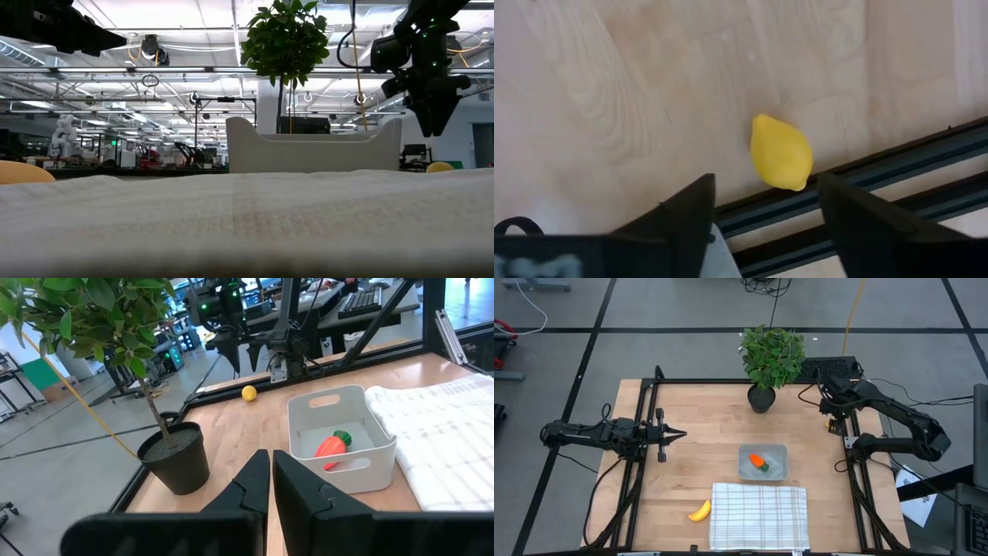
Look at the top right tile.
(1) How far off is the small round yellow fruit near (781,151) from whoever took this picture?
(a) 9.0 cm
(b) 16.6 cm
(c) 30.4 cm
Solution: (b) 16.6 cm
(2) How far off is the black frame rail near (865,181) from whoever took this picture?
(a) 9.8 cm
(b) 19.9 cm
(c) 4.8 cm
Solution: (b) 19.9 cm
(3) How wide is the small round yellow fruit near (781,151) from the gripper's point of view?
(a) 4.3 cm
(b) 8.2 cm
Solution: (a) 4.3 cm
